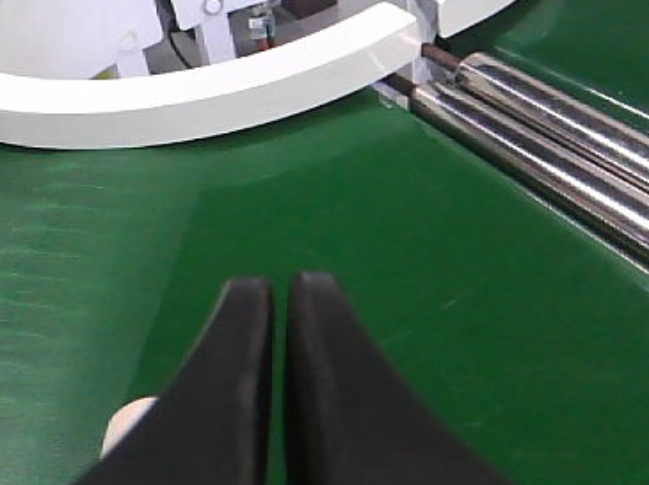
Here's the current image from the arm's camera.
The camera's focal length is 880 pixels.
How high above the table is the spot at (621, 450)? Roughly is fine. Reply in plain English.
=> Relative to the table, the height of the spot at (621, 450) is 0.00m.
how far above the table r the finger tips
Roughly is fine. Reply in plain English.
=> The fingertips are 0.25m off the table.
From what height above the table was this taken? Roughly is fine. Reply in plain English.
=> The camera is 0.34m above the table.
